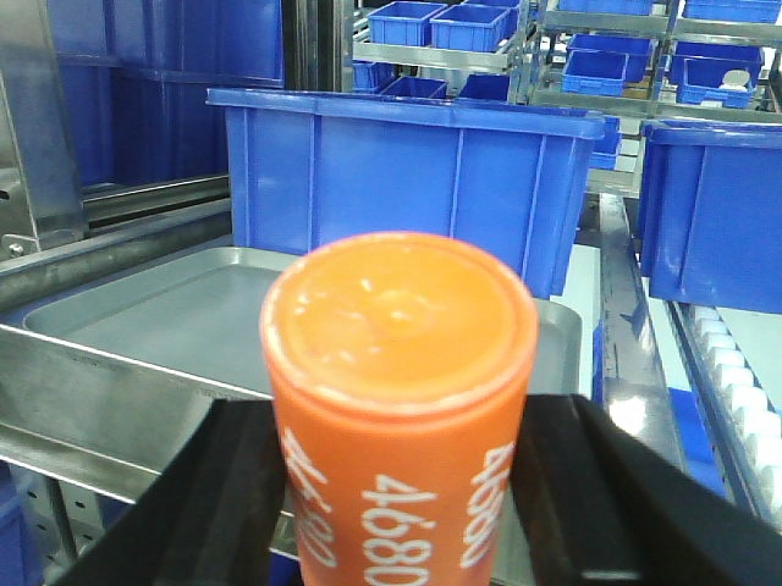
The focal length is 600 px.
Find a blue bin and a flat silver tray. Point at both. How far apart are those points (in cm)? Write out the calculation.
Blue bin: pixel (403, 183), depth ~ 53.6 cm
Flat silver tray: pixel (158, 318), depth ~ 46.0 cm
Difference in the image plane ~ 21.9 cm
Depth difference = 53.6 - 46.0 = 7.6 cm
Total distance = sqrt(difference in the image plane**2 + depth difference**2) = sqrt(21.9**2 + 7.6**2) = 23.2 cm
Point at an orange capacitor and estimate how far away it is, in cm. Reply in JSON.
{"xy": [398, 330], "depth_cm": 9.1}
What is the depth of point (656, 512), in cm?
7.5
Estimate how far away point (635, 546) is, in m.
0.08
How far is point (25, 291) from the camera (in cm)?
47.1
